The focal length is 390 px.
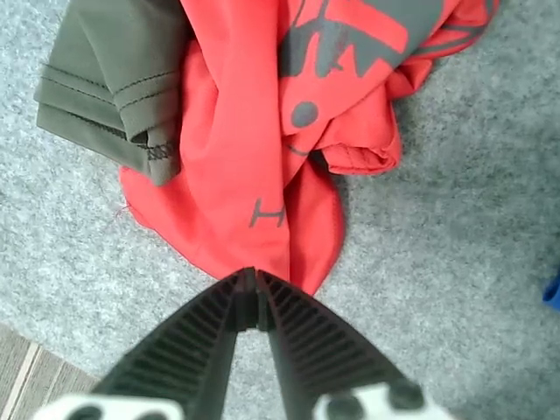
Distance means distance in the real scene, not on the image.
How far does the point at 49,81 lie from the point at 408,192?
182 mm

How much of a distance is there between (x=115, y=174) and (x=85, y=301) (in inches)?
3.15

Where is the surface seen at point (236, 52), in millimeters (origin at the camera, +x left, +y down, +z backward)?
(15, -57, -142)

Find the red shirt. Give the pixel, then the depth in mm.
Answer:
[262, 158], 149 mm

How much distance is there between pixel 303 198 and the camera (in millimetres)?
184

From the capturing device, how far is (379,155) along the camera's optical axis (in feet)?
0.560

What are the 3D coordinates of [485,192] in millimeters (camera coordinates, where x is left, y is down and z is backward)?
(-102, -9, -197)

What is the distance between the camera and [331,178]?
0.193m

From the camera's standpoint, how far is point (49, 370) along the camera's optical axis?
1062 mm

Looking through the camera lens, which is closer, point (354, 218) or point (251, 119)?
point (251, 119)

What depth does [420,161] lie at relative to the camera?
198 mm

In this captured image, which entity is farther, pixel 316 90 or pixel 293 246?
pixel 293 246

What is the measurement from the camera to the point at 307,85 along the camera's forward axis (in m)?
0.138

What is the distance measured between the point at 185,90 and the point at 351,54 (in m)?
0.077

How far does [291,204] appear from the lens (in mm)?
184

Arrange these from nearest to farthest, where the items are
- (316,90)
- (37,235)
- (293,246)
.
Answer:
(316,90) < (293,246) < (37,235)

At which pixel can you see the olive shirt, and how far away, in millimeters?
(115, 70), 154 millimeters

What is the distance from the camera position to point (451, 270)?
0.204m

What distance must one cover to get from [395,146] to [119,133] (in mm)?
131
